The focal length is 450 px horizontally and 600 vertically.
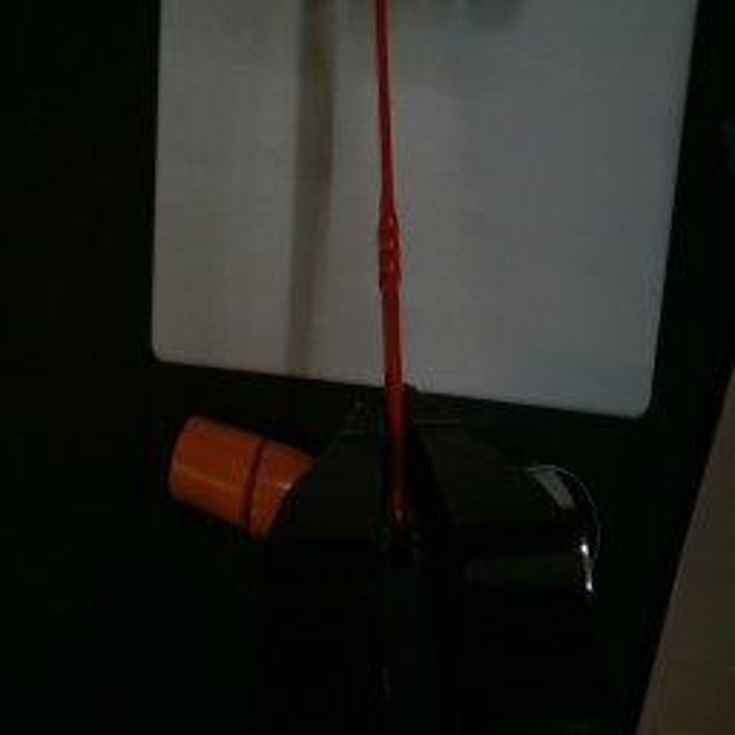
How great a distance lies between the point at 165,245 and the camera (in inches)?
10.48

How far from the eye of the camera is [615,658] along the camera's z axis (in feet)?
0.868

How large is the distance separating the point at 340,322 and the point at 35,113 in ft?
0.677

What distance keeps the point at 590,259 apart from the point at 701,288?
2.52 inches

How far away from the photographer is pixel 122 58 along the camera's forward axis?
26.2 centimetres

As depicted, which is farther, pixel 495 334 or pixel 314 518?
pixel 495 334

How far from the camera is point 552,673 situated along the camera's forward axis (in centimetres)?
6.7

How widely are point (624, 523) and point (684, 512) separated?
35 millimetres

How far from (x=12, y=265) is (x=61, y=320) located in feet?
0.129

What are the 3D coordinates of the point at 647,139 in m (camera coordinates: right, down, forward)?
(0.155, -0.096, 0.249)

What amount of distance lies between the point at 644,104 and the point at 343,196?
0.173 meters

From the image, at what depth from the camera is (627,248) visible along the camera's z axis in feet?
0.829

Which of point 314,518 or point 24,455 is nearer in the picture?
point 314,518

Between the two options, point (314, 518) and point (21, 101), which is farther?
point (21, 101)

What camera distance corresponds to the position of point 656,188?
0.821 feet

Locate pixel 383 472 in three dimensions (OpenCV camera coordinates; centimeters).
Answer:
(0.3, 1.6, 9.1)

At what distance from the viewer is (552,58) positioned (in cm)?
25.0

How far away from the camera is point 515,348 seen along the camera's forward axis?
259 mm

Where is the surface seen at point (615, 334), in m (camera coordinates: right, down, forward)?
(0.141, -0.015, 0.255)

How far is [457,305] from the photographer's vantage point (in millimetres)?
259

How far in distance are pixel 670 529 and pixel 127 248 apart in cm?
34.4
